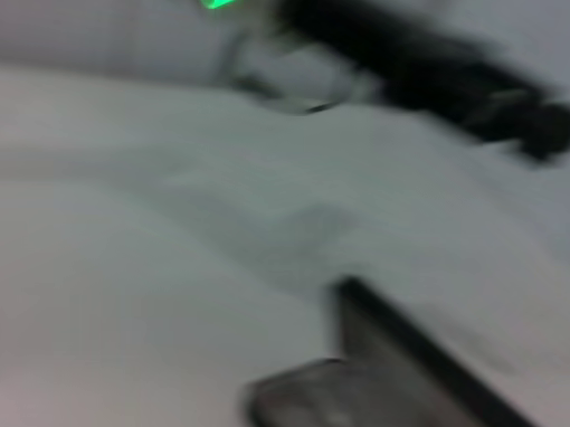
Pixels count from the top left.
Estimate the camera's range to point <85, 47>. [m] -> Around 0.784 m.
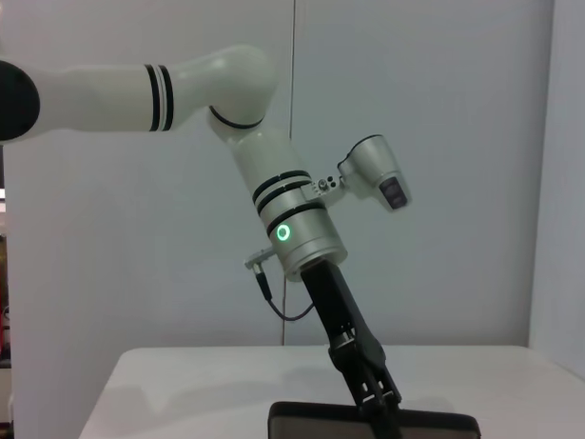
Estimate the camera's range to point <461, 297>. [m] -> Around 0.914 m.
